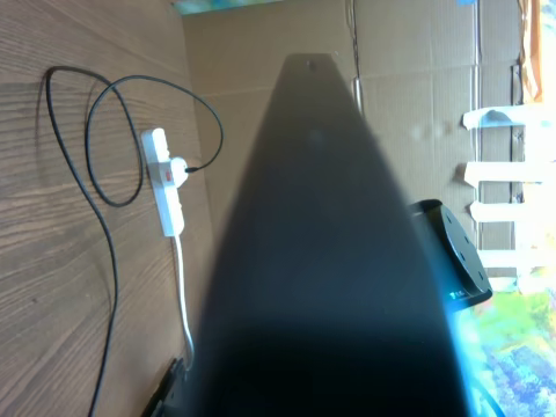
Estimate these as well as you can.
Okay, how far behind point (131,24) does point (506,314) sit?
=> Close to 16.6 inches.
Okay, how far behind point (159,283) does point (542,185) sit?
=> Close to 12.7 inches.
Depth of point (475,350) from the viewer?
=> It's roughly 44.4 inches from the lens.
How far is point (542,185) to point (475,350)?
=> Roughly 20.4 inches in a straight line.
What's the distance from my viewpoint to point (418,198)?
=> I'd say 40.7 inches.
